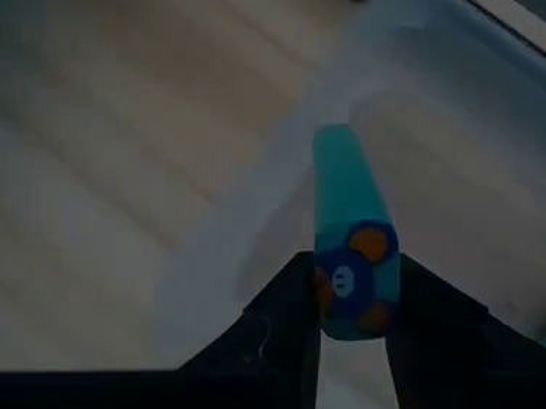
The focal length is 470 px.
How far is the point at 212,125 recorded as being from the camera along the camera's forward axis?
20.2 cm

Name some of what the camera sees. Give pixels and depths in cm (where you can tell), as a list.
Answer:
- clear bin (520, 148)
- cyan block (349, 241): 8.8 cm

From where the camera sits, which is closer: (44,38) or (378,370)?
(378,370)

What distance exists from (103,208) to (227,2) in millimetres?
103

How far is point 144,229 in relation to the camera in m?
0.203

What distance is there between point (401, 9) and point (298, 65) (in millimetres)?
47

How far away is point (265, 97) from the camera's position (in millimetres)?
200

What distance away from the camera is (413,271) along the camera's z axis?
0.301ft

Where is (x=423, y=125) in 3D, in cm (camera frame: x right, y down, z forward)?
(6.3, -3.3, 19.3)

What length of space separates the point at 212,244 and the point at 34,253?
76 mm

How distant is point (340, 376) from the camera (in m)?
0.191

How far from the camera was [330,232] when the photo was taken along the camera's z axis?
90 millimetres

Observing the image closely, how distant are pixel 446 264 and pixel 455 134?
54mm

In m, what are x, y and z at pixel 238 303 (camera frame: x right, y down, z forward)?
(-0.014, 0.041, 0.197)

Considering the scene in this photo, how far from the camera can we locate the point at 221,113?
0.662ft

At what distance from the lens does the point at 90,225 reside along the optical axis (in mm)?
205
